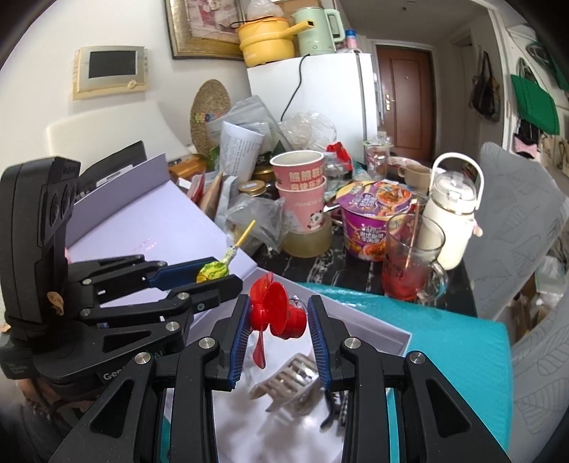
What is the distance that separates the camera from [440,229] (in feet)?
0.79

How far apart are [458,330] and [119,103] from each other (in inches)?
32.82

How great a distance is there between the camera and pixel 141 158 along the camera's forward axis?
0.979ft

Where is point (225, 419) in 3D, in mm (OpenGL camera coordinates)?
(-62, -201, -185)

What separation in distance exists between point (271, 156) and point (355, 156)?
1.538ft

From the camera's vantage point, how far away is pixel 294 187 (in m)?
0.33

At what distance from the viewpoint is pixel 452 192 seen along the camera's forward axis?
0.24 meters

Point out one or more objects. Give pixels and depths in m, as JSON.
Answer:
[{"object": "hair clip", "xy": [284, 381], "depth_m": 0.170}, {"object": "red fan", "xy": [277, 313], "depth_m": 0.100}]

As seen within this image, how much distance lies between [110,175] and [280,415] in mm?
442

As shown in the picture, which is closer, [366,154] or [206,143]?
[206,143]

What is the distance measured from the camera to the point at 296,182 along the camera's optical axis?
0.33 meters

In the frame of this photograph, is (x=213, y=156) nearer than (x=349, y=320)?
No

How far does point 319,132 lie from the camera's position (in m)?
0.54

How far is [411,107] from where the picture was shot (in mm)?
2493

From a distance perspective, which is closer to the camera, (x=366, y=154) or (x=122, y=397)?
(x=122, y=397)

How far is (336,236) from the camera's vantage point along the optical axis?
44.2 cm

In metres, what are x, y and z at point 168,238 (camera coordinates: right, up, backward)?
(-0.158, 0.007, -0.284)

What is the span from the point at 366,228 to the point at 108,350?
341 millimetres
